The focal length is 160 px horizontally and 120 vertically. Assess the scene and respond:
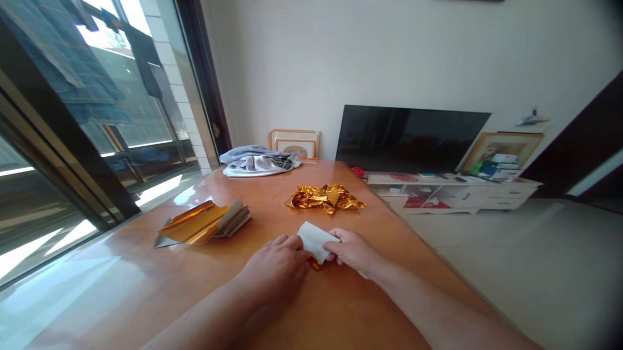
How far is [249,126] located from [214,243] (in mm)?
1526

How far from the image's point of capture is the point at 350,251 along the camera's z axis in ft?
0.90

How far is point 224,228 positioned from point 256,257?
15.2 cm

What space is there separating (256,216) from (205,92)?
1235 millimetres

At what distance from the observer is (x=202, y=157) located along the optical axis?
144.0 cm

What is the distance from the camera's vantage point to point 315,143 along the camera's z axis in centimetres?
160.2

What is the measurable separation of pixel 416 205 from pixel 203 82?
2288 mm

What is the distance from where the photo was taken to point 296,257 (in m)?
0.26

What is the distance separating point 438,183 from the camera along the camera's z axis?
148.8cm

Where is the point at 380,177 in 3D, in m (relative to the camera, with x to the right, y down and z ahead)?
(0.685, 0.031, 1.582)

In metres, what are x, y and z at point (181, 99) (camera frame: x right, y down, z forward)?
(-0.924, -0.710, 1.171)

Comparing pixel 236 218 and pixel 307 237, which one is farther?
pixel 236 218

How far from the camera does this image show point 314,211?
526 mm

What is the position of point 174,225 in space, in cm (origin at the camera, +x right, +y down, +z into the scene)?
(-32.6, 16.2, 37.2)

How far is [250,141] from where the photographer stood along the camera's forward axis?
1646 mm

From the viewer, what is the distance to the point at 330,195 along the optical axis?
0.54 m

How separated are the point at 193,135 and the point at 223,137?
0.27 meters

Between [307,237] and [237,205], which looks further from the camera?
[237,205]

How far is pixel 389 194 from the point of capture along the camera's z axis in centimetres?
159.0

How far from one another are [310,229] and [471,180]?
6.801ft
